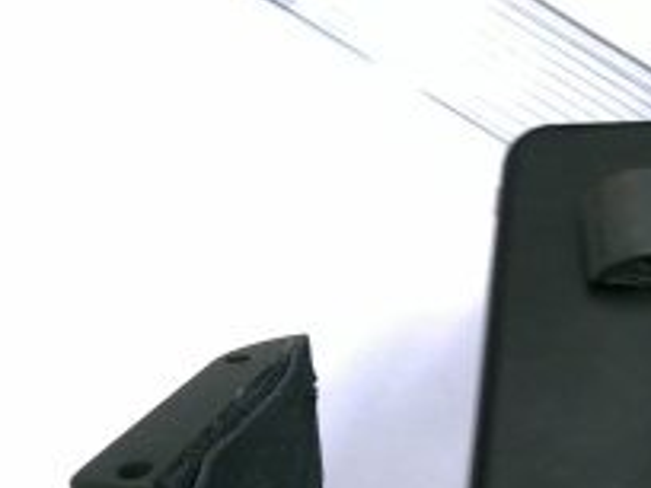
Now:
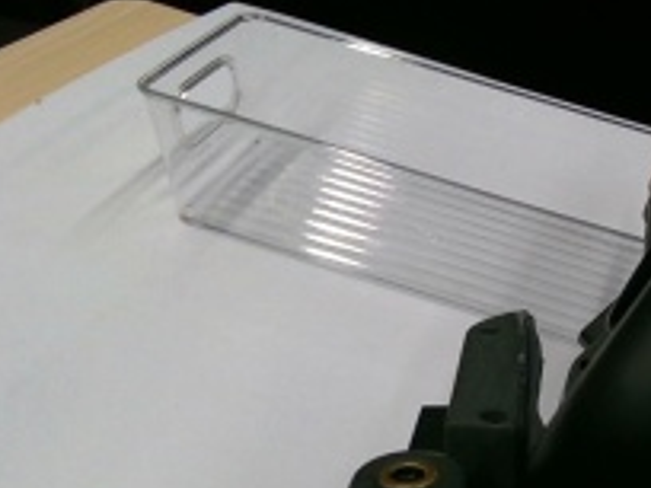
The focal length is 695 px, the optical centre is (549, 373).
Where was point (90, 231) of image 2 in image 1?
out of view
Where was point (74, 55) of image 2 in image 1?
out of view
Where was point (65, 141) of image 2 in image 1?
out of view
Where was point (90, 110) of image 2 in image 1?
out of view
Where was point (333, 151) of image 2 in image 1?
out of view
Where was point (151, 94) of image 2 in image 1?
out of view
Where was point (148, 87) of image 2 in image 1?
out of view
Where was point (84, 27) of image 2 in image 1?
out of view
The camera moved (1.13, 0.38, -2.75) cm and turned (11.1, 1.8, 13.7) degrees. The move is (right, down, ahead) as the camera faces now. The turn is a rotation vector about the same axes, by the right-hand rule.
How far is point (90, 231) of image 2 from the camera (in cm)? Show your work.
Same point in image 1: out of view, so can't triangulate
Depth ≈ 34.5 cm
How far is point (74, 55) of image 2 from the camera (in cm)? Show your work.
Same point in image 1: out of view, so can't triangulate
Depth ≈ 47.1 cm
